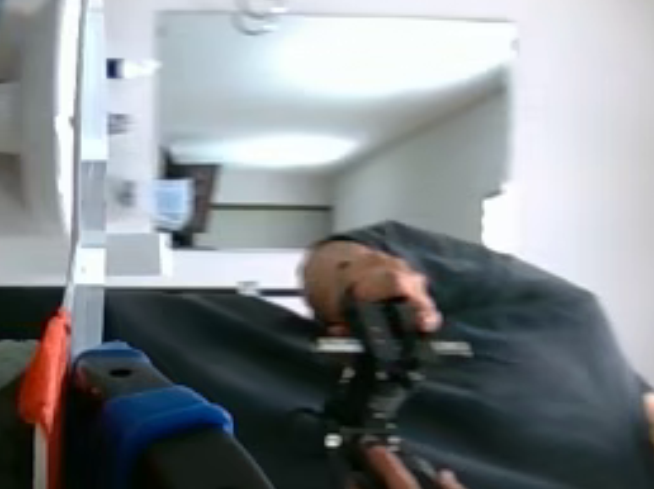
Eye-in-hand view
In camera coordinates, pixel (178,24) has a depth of 8.9 feet.
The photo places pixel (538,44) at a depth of 9.2 feet.
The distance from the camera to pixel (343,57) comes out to 9.5 feet.
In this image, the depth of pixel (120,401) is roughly 0.3 feet.
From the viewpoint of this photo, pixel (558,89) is 9.2 feet away.
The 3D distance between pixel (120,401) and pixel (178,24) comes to 8.9 feet.
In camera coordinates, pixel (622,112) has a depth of 9.3 feet.
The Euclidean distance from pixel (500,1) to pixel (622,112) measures 1.4 feet.
